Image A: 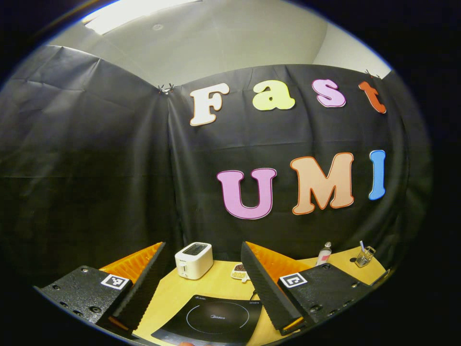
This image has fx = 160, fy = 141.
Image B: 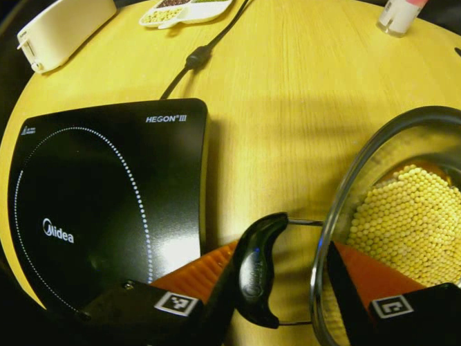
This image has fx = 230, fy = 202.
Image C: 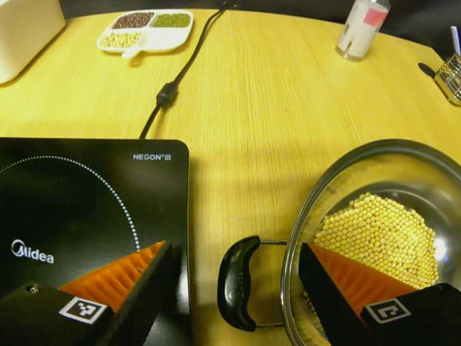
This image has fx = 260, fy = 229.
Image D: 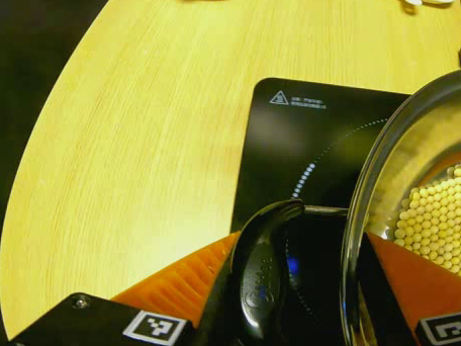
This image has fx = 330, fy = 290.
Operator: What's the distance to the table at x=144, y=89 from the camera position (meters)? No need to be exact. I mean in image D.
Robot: The table at x=144, y=89 sits about 0.29 m away.
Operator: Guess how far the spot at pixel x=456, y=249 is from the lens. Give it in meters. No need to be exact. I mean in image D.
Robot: It's roughly 0.16 m from the lens.
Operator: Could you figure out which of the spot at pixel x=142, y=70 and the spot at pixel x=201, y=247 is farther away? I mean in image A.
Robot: That would be the spot at pixel x=142, y=70.
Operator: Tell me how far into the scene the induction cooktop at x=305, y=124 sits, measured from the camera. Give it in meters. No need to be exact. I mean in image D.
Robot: 0.21 m, roughly.
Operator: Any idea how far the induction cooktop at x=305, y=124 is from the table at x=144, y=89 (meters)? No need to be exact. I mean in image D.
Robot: Around 0.17 m, point to point.
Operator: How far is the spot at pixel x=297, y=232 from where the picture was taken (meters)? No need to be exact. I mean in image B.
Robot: Around 0.17 m.
